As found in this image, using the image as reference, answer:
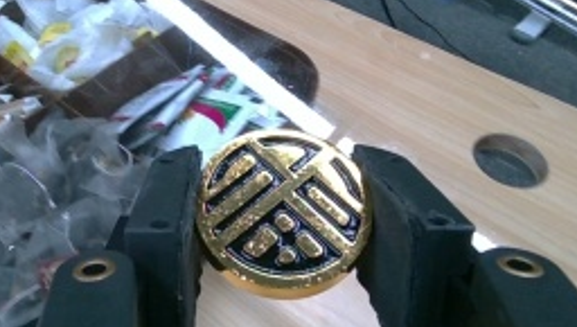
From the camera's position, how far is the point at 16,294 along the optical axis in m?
0.211

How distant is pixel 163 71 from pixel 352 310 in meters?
0.213

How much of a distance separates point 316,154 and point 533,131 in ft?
1.096

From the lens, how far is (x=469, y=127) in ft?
1.241

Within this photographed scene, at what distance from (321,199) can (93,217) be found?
7.26 inches

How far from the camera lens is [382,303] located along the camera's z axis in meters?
0.086

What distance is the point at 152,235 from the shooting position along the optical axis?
2.74 inches

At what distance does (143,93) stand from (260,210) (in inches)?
10.84

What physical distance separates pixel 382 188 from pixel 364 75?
13.10 inches

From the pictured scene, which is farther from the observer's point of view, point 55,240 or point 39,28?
point 39,28

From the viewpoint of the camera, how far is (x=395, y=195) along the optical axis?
3.25 inches

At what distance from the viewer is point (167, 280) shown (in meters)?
0.071

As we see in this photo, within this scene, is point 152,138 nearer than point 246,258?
No

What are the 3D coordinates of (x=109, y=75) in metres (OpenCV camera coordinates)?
(-0.120, -0.059, 0.316)

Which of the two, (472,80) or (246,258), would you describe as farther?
(472,80)

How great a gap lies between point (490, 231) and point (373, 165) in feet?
0.841

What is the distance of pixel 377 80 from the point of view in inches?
15.91

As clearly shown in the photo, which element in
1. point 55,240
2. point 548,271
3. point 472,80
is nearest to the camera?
point 548,271

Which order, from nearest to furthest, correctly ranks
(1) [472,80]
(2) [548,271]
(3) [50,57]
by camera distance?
(2) [548,271]
(3) [50,57]
(1) [472,80]

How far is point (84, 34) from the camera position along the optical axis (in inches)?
12.94

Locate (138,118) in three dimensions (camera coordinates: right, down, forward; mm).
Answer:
(-91, -27, 288)

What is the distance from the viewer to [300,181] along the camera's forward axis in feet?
0.303

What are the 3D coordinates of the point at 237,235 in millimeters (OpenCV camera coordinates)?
(-9, 13, 87)
